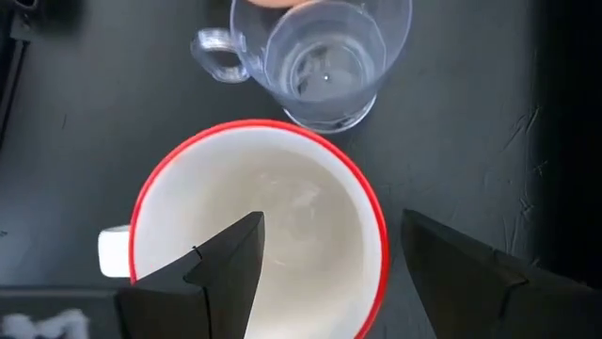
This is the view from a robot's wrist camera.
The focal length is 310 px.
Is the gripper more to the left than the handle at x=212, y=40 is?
No
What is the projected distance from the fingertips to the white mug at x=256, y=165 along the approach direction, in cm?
About 1.8 cm
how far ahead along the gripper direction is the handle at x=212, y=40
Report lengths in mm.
About 47 mm
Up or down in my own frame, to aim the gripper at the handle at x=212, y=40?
Up
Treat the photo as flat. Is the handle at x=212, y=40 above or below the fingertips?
Above
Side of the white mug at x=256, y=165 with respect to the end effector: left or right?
Left
